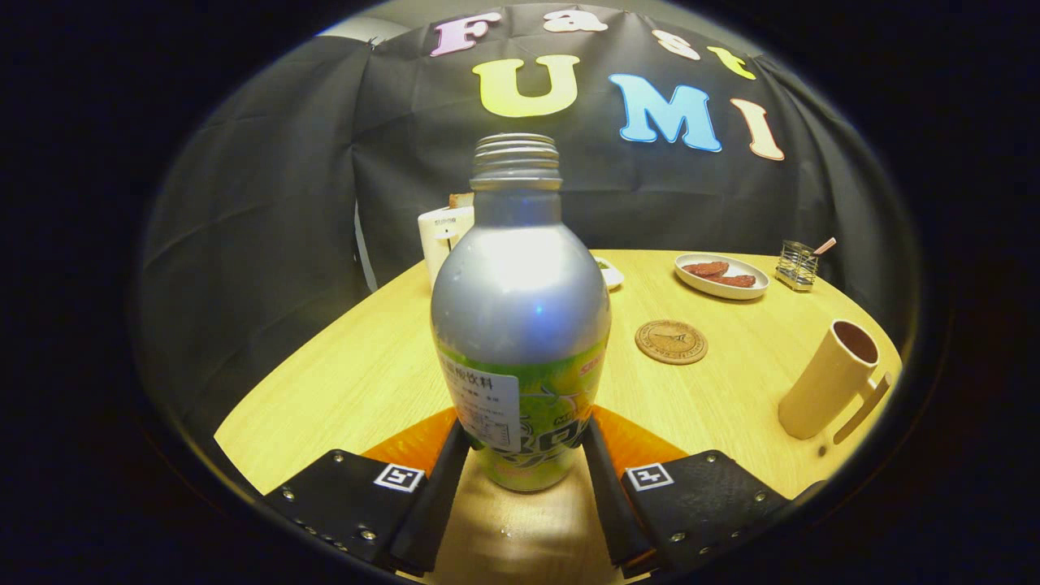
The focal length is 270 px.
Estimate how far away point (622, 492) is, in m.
0.061
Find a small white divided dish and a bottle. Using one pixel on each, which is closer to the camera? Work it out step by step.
Small white divided dish: pixel (738, 293), depth ~ 33.1 cm
Bottle: pixel (522, 299), depth ~ 7.1 cm
Comparison: 7.1 < 33.1
Answer: bottle
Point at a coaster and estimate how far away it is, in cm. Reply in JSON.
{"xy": [669, 340], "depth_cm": 27.7}
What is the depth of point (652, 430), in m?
0.174
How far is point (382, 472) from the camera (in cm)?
6.3
